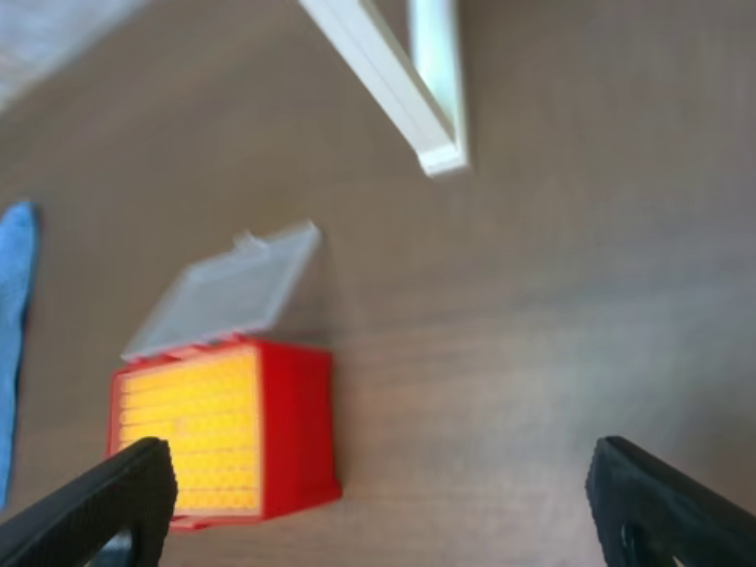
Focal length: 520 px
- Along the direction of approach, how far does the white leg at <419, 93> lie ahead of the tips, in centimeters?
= 17.6
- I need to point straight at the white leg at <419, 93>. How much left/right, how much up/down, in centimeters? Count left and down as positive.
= (-1.4, -4.0)
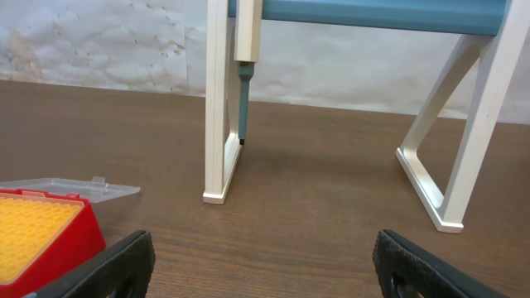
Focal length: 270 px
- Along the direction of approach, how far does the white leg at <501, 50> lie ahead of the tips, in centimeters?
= 18.8
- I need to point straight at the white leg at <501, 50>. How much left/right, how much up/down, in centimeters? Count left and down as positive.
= (-21.1, -3.9)
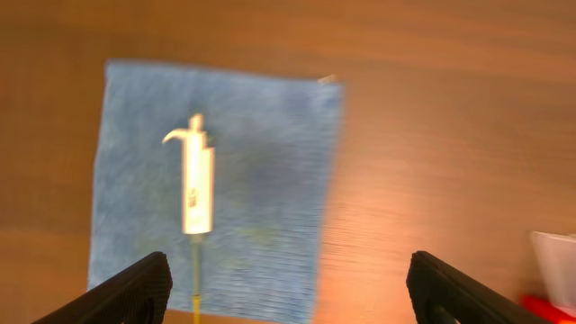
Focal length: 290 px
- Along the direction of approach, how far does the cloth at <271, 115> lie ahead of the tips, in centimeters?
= 27.3
